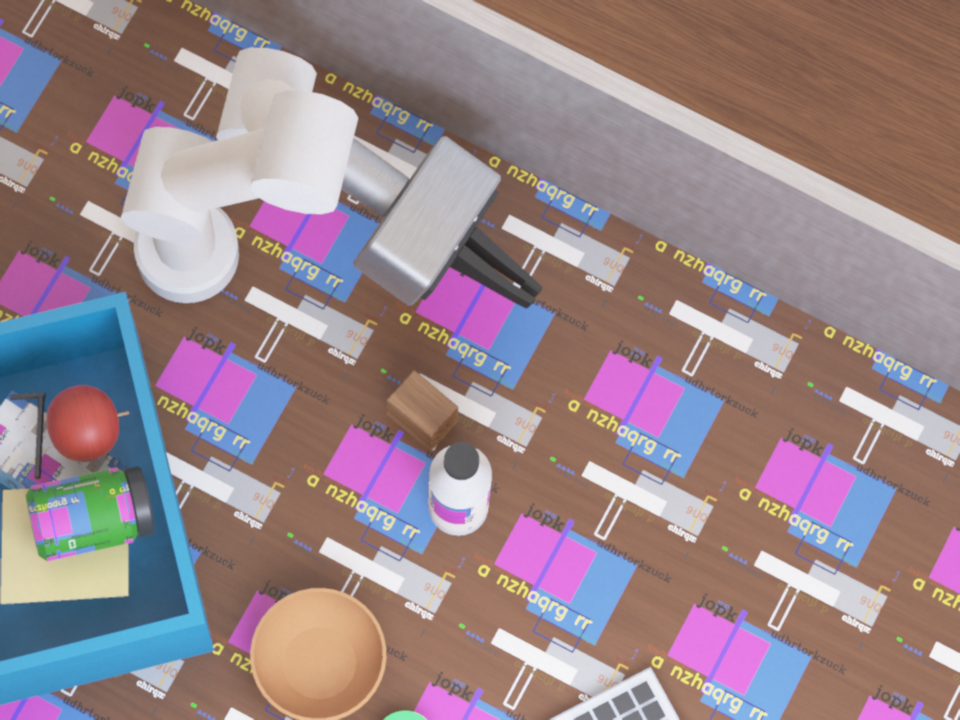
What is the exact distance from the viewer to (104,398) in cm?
248.1

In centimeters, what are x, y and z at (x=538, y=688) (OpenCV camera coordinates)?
(5.1, 28.7, 254.8)

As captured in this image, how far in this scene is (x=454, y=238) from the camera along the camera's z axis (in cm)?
251.8

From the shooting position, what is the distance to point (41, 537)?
2.428m

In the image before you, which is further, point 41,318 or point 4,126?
point 4,126

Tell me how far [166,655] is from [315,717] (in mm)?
139

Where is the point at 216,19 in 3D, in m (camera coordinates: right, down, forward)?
(-0.246, -0.318, 2.723)

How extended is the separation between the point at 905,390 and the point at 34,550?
0.789m

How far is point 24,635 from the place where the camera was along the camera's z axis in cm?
254.8

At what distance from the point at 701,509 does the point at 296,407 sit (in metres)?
0.373

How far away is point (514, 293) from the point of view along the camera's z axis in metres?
2.547

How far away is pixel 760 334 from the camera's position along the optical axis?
104.20 inches

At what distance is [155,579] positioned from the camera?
256.5 cm

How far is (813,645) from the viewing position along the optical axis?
256.5cm

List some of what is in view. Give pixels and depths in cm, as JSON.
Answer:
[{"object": "block", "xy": [422, 410], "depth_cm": 256.5}, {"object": "hex key", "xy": [39, 426], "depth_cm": 251.0}]

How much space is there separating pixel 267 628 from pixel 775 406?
1.635 feet
